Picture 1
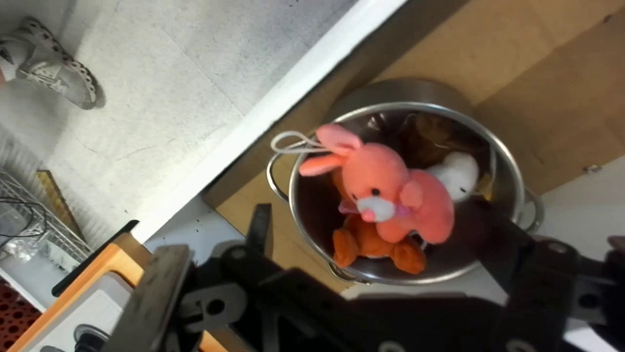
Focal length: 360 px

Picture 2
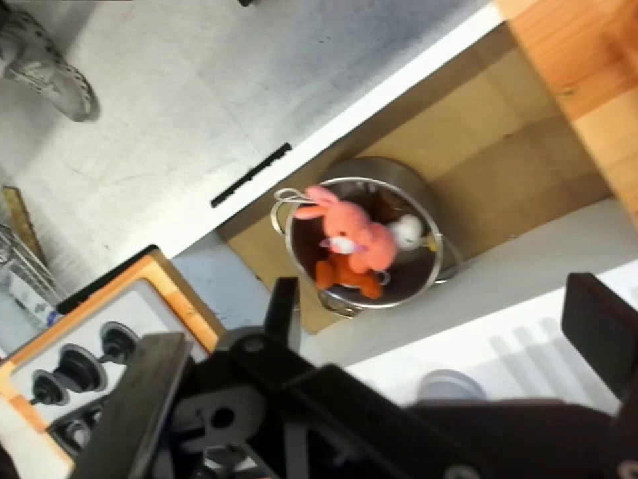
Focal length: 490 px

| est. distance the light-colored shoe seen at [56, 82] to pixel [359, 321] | 93.4 cm. |
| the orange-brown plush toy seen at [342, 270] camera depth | 40.6 cm. |
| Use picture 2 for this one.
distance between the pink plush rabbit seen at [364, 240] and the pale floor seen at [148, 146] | 88.7 cm. |
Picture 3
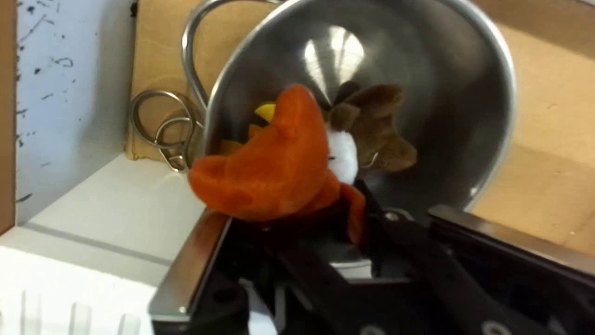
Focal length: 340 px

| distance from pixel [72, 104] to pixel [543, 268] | 18.2 cm. |
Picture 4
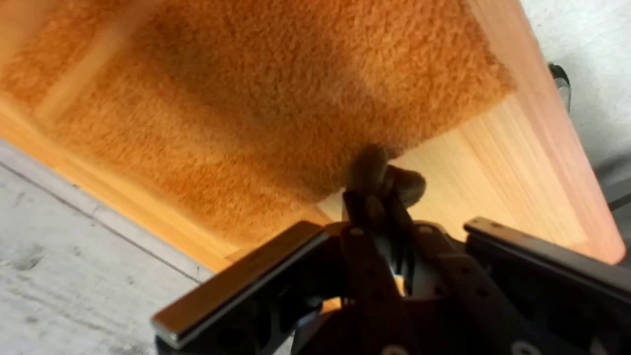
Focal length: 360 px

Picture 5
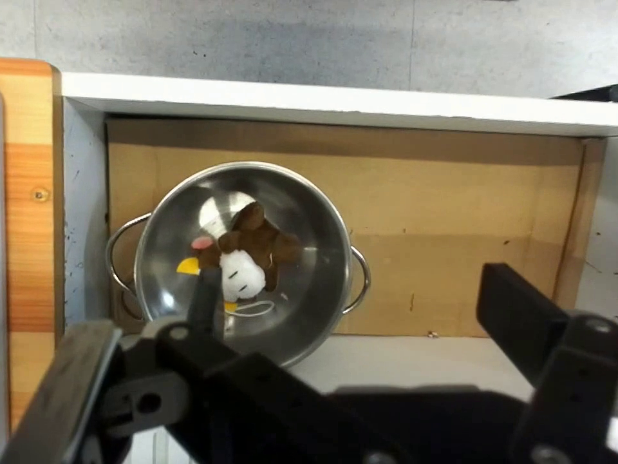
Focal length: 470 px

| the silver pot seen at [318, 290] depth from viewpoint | 29.0 cm. |
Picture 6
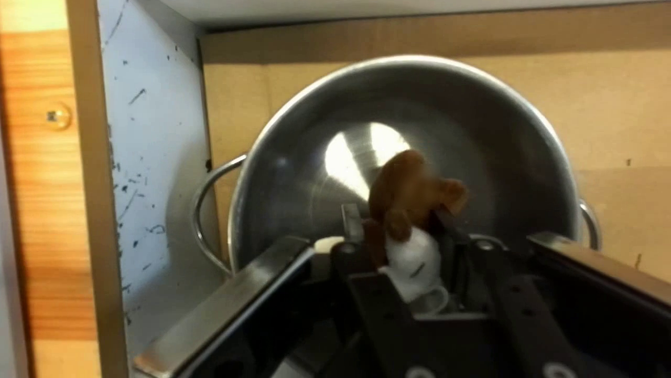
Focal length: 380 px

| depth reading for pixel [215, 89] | 18.6 cm. |
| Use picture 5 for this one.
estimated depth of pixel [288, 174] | 27.1 cm. |
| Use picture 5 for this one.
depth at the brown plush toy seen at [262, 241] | 28.6 cm. |
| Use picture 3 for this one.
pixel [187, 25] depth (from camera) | 16.7 cm. |
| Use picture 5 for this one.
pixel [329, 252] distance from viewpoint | 28.7 cm. |
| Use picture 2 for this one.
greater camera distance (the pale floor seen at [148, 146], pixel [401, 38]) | The pale floor seen at [148, 146]. |
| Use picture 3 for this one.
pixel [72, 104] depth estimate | 14.6 cm. |
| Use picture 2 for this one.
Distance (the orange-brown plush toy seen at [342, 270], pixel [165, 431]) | 32.0 cm. |
